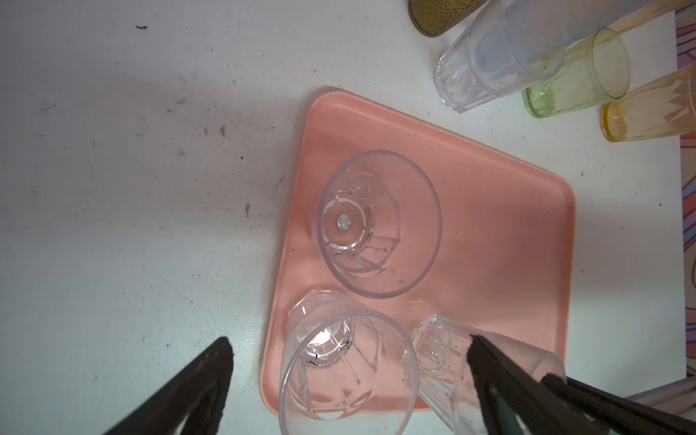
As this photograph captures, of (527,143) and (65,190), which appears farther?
(527,143)

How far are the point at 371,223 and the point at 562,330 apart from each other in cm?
30.8

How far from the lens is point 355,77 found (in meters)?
0.245

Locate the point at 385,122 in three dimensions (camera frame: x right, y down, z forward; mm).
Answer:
(36, -88, 251)

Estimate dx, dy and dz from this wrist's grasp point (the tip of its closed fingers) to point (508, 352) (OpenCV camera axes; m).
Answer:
(0.112, 0.041, 0.077)

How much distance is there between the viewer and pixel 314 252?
0.721 feet

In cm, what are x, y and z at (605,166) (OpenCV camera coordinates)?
(41.0, -7.1, 39.0)

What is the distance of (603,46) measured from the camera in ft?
0.918

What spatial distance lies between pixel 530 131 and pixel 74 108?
0.470 m

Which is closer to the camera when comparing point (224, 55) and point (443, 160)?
point (224, 55)

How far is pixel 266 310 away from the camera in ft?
0.681

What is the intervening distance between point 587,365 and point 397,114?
43.7 centimetres

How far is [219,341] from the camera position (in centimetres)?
9.2

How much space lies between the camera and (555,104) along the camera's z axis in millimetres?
302

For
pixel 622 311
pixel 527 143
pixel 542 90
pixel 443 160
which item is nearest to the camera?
pixel 443 160

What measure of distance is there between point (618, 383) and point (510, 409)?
0.522 metres

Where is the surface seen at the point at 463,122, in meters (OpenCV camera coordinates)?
(0.136, -0.103, 0.293)

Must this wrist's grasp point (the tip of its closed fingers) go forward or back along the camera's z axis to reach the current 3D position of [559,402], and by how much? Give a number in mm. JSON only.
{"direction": "back", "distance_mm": 35}

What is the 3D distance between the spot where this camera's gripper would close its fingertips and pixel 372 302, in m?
0.149

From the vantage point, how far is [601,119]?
388 mm

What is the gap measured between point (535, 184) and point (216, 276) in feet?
1.274

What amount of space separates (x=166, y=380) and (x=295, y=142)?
0.663 ft

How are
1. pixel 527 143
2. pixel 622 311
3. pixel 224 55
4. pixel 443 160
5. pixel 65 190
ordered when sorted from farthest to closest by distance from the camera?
1. pixel 622 311
2. pixel 527 143
3. pixel 443 160
4. pixel 224 55
5. pixel 65 190

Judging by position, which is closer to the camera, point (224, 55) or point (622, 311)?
point (224, 55)

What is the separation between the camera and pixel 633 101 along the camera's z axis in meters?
0.352

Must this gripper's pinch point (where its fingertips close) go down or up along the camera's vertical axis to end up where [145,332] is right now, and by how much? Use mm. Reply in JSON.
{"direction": "down", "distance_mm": 31}

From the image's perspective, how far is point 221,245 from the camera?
0.649 feet
